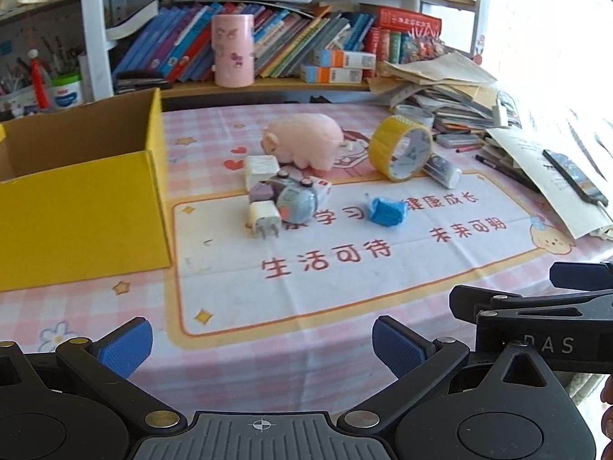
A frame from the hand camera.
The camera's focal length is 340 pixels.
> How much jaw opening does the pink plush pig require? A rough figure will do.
Around 10 cm across.
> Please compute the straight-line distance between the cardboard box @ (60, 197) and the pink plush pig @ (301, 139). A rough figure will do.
Around 30 cm, point to point.
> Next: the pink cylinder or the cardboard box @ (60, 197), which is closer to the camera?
The cardboard box.
